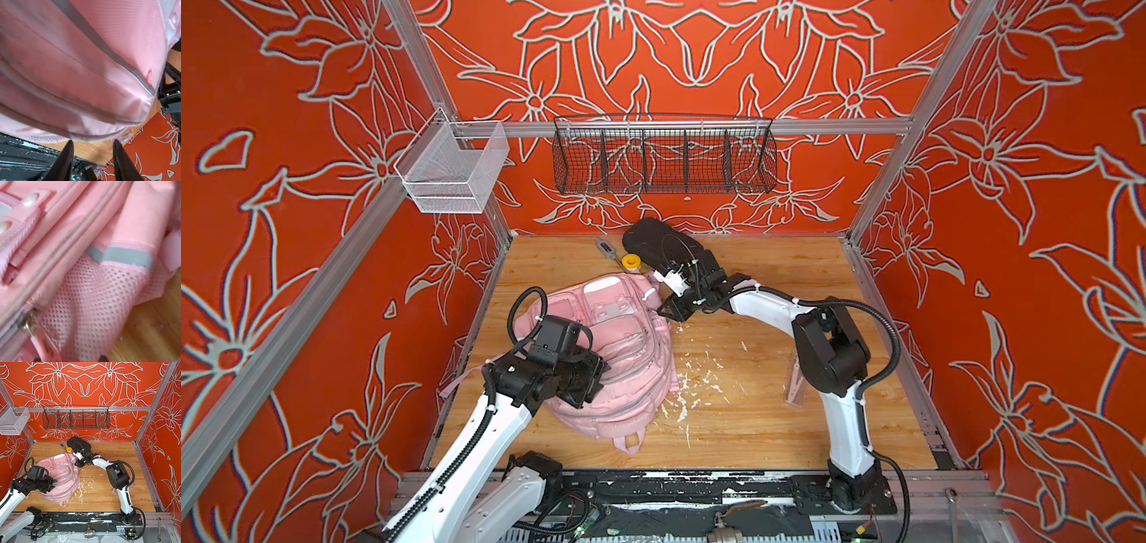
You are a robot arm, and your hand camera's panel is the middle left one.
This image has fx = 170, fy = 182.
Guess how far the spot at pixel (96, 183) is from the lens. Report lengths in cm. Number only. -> 14.3
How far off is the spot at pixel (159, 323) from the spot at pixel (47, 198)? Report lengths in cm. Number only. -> 13.9
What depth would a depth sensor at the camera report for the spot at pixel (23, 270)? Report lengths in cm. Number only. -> 11.4
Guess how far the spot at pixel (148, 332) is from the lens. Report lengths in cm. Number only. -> 15.7
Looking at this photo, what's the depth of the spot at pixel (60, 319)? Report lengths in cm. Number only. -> 11.5
